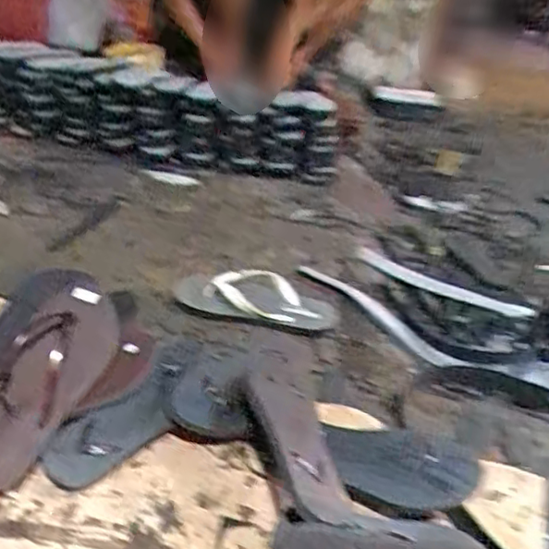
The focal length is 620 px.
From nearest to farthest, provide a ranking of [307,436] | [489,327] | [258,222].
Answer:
1. [307,436]
2. [489,327]
3. [258,222]

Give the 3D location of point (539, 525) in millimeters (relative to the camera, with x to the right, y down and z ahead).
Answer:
(295, 280, 691)

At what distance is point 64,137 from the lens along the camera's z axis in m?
1.545

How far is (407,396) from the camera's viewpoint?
0.864 m

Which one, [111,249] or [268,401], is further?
[111,249]

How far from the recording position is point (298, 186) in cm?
145.9

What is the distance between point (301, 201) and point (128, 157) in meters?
0.430

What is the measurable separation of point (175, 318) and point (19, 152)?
0.771 m

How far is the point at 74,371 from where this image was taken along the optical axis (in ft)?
2.285

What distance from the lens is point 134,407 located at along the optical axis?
0.710 metres

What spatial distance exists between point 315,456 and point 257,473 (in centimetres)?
7.9

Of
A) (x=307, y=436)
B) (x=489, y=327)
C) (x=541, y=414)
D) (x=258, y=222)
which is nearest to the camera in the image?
(x=307, y=436)

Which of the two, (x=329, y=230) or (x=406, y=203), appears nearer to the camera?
(x=329, y=230)

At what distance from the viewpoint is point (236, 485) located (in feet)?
2.217

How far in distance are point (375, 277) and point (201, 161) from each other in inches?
23.43

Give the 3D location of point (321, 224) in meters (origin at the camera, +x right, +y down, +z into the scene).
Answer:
(0.097, -0.105, 1.306)

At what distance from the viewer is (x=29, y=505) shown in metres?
0.614

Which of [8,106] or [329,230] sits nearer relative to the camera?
[329,230]

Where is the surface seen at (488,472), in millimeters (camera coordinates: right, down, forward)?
(250, 232, 724)

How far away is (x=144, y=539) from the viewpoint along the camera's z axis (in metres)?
0.601

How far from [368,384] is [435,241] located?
715 mm

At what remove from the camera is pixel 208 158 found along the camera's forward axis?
1545 mm

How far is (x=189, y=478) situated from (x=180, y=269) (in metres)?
0.474
